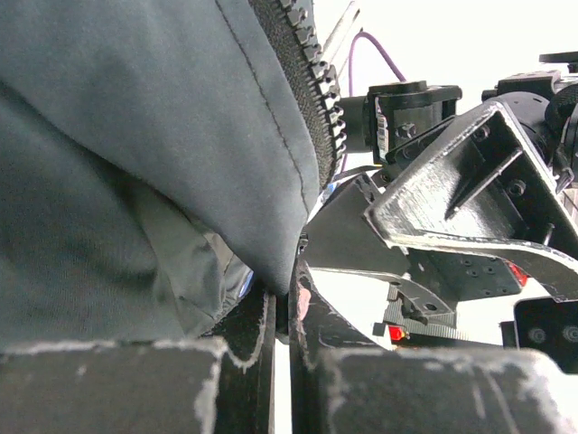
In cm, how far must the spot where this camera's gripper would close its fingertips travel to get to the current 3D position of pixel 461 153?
8.8

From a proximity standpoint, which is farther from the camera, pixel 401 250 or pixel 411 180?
pixel 401 250

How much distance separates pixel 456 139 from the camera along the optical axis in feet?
0.50

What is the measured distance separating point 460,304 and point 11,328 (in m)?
0.23

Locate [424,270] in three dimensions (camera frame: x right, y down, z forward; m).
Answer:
(0.075, 0.030, 0.216)

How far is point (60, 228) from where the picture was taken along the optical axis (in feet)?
0.50

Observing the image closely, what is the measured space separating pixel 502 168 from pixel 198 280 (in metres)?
0.15

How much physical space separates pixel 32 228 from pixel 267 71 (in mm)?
106

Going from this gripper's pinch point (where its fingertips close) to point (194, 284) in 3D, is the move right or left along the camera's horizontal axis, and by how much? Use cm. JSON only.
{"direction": "left", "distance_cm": 4.7}

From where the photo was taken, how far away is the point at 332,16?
1.739 ft

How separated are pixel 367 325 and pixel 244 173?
653 millimetres

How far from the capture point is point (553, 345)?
8.55 inches

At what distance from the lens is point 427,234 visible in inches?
5.57

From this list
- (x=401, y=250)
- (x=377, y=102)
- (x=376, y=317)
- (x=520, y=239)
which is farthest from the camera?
(x=376, y=317)

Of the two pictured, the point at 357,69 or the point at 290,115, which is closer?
the point at 290,115

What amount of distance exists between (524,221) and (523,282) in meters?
0.05

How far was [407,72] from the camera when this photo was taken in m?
0.67

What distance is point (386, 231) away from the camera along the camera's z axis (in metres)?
0.14

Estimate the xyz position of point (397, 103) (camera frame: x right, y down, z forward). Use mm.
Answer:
(101, -105, 362)

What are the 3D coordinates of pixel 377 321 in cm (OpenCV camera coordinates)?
(18.3, 21.5, 80.0)

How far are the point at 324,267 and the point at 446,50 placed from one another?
1.944 ft

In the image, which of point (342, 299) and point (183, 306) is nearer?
point (183, 306)

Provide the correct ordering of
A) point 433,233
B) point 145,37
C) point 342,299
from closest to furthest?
point 145,37, point 433,233, point 342,299

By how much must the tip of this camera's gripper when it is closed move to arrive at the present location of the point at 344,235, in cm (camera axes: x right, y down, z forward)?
(2.9, -1.0, 4.3)

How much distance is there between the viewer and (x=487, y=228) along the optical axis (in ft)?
0.53

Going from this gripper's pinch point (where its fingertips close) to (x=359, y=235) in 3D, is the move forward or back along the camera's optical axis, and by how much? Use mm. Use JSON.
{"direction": "forward", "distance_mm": 47}

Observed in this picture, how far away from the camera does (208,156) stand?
0.12 meters
